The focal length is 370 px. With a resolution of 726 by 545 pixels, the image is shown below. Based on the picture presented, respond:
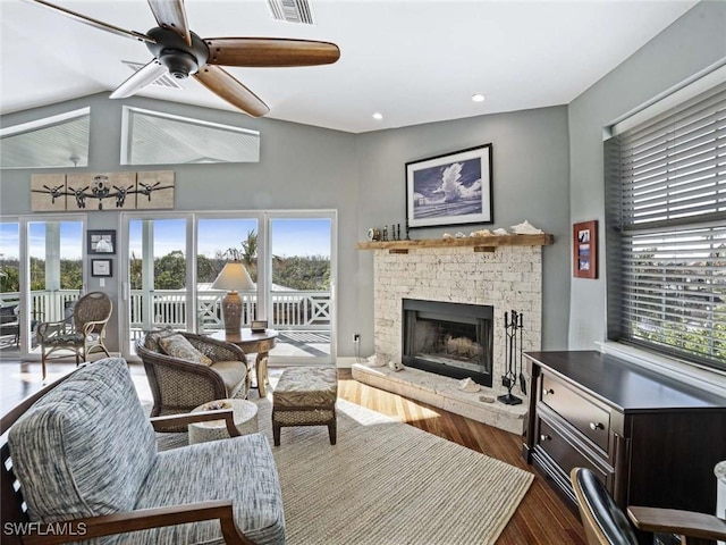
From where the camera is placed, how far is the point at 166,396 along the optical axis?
2.90 m

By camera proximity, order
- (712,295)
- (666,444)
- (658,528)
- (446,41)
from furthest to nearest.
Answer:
1. (446,41)
2. (712,295)
3. (666,444)
4. (658,528)

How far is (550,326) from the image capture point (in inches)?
133

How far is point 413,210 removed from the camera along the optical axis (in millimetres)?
4230

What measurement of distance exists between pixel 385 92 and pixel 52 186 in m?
4.70

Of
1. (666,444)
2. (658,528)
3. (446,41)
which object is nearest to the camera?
(658,528)

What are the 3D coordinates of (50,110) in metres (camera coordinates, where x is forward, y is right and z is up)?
(5.03, -4.23, 2.19)

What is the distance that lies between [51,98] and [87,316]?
288cm

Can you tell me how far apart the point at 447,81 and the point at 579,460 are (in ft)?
9.52

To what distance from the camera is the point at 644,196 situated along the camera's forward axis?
8.21 ft

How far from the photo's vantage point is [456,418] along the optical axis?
131 inches

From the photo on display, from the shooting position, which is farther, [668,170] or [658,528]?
[668,170]

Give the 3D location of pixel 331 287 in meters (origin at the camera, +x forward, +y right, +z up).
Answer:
(4.79, -0.40, -0.20)

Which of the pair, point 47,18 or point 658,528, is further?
point 47,18

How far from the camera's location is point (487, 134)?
3.71 metres

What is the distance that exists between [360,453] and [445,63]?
3000mm

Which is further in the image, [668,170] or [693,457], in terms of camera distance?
[668,170]

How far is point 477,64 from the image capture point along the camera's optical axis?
112 inches

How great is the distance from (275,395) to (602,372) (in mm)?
2146

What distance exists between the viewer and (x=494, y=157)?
3.65 meters

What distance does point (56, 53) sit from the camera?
3.90m

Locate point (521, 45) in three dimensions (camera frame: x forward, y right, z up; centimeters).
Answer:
(256, 109, 156)

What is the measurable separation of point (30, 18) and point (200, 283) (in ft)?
9.91
